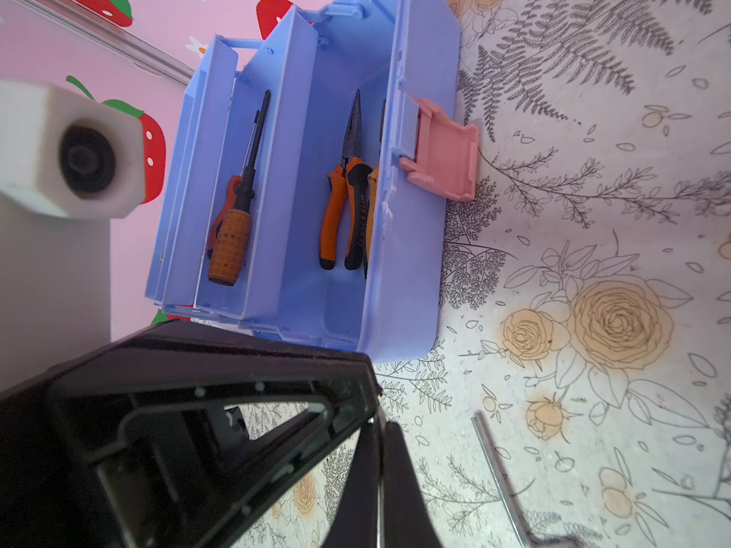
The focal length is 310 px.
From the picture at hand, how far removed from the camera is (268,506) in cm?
9.3

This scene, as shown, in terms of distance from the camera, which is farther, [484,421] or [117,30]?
[117,30]

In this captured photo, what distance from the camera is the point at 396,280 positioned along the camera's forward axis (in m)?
0.171

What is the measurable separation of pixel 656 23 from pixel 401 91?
0.422 ft

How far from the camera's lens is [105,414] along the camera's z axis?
0.269 feet

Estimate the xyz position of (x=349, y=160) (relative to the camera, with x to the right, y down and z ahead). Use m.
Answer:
(-0.014, -0.100, 0.290)

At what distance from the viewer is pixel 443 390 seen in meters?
0.201

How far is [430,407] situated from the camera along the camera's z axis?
207 mm

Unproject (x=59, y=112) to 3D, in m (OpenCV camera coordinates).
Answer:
(-0.083, -0.041, 0.088)

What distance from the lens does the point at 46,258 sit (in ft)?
0.295

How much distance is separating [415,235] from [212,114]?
0.220 m

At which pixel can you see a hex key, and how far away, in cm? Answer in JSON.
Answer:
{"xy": [500, 474], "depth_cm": 16.7}

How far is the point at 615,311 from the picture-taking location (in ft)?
0.456

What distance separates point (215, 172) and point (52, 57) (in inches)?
22.98

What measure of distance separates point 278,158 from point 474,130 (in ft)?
0.457

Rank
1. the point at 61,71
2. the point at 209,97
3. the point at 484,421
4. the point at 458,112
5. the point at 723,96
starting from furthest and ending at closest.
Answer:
the point at 61,71
the point at 209,97
the point at 458,112
the point at 484,421
the point at 723,96

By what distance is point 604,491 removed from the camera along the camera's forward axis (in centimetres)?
13.3

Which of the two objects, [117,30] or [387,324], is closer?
[387,324]
